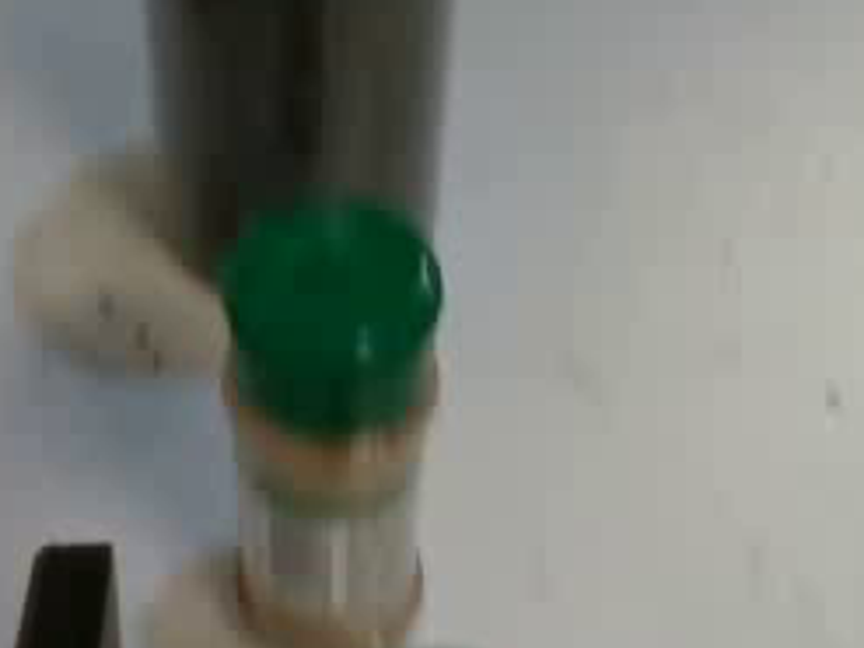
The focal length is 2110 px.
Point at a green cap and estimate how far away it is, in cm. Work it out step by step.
Pixel: (334, 292)
Edge pixels: (320, 205), (353, 427)
Apparent span = sqrt((353 - 320)**2 + (427 - 205)**2) = 224 px
Actual span ~ 3.8 cm
Distance from the camera = focal length * actual span / apparent span = 2110 * 3.8 / 224 = 35.8 cm
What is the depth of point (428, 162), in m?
0.451
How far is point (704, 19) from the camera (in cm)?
51.3
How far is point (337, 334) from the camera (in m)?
0.340
